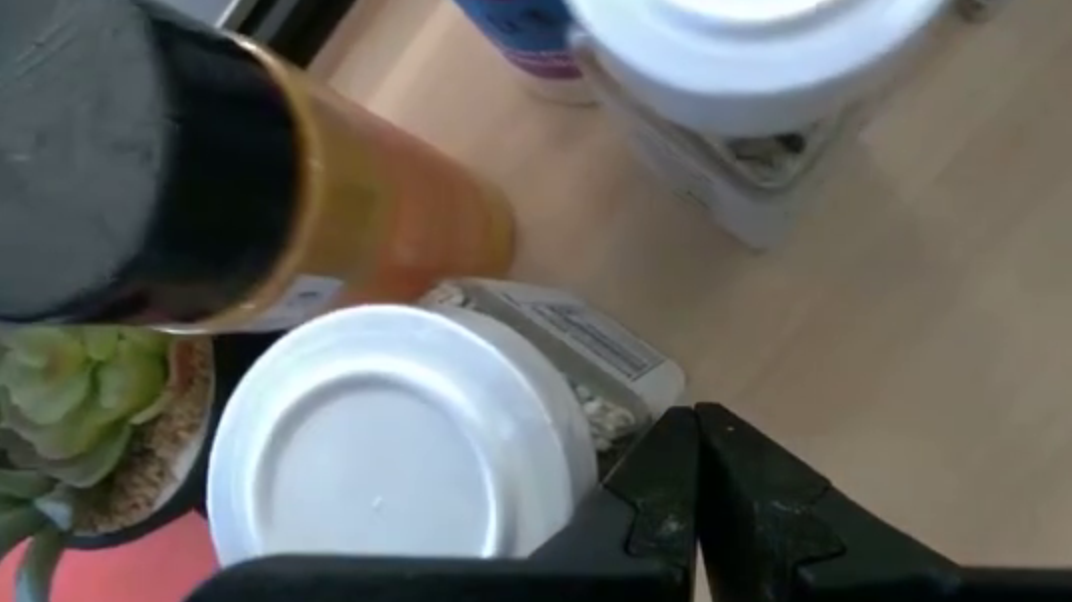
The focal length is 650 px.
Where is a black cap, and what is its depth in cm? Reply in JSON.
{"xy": [141, 163], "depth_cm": 7.3}
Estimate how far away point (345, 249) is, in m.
0.11
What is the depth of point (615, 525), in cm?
6.5
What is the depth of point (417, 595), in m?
0.04
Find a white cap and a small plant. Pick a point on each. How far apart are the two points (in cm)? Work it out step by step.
White cap: pixel (405, 445), depth ≈ 7.3 cm
Small plant: pixel (75, 377), depth ≈ 16.4 cm
Offset across the image ≈ 11.6 cm
Depth offset = 16.4 − 7.3 = 9.1 cm
Total distance = √(offset across the image² + depth offset²) = √(11.6² + 9.1²) = 14.7 cm
